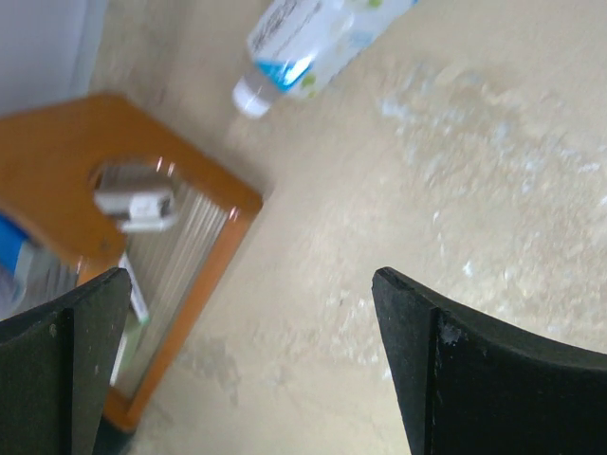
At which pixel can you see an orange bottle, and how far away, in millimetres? no orange bottle in view
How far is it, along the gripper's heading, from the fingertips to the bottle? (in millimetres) approximately 159 mm
